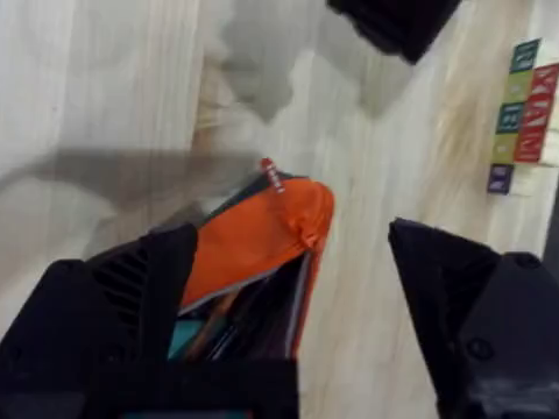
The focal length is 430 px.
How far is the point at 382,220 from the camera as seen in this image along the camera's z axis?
401 millimetres

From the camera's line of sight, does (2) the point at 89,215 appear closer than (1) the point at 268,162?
No

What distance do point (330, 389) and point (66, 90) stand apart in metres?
0.340

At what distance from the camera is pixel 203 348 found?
31.8 cm

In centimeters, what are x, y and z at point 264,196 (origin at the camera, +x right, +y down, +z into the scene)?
(-1.1, -1.0, 31.9)

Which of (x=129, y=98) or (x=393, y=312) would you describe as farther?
(x=393, y=312)

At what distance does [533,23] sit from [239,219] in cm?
37.3

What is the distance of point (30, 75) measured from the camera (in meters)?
0.293

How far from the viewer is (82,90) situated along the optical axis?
0.997ft

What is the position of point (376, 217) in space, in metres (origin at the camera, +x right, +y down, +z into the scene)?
(0.091, 0.007, 0.398)

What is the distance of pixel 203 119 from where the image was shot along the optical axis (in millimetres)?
334

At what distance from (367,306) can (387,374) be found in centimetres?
7.8

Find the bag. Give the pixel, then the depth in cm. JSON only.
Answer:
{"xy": [261, 251], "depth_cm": 27.2}

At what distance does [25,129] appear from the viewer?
296mm

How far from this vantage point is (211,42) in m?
0.328

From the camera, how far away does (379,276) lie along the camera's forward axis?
408 millimetres

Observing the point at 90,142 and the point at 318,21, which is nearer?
the point at 90,142

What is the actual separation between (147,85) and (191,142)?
0.171 feet
